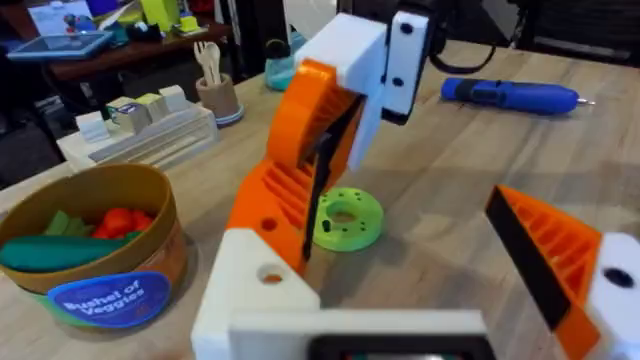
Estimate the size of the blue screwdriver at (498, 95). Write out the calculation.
Real size ≈ 24.9 cm
Edges: (441, 91), (594, 102)
Apparent size = √((594 - 441)² + (102 - 91)²) = 153 px
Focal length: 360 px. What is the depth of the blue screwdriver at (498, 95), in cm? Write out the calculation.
Depth = focal length × real size / apparent size = 360 × 24.9 / 153 = 58.6 cm
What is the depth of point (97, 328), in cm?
32.6
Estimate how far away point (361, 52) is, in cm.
19.0
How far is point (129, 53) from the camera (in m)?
1.32
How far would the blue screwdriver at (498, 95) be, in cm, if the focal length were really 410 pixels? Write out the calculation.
Depth = focal length × real size / apparent size = 410 × 24.9 / 153 = 66.7 cm
